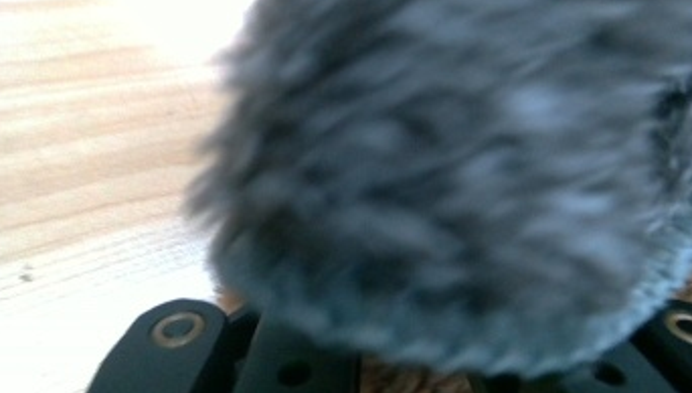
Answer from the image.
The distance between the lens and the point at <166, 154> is 18.0 cm.
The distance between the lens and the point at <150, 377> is 5.5 cm.
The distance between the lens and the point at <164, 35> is 20.8 cm.
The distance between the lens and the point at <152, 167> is 17.6 cm.
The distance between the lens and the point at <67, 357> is 14.1 cm.
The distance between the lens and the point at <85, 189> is 16.6 cm.
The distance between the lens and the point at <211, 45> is 21.2 cm.
